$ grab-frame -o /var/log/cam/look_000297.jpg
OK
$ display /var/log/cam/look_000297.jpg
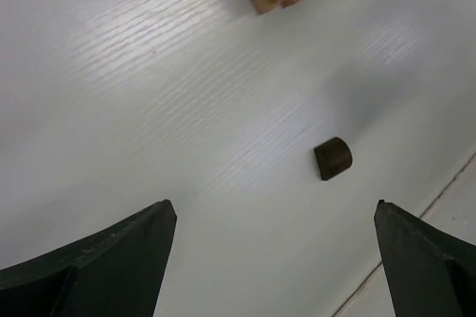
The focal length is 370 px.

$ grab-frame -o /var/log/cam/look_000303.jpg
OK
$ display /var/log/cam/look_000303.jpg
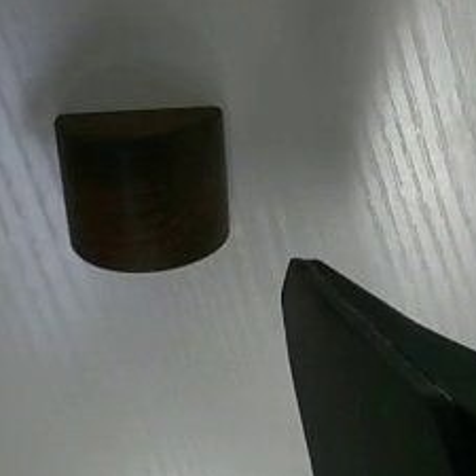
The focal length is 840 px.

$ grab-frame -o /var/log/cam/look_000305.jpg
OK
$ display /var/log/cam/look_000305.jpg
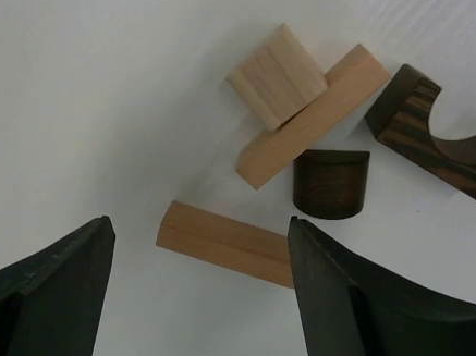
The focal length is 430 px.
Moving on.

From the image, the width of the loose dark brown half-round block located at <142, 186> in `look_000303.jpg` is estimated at 3.4 cm.
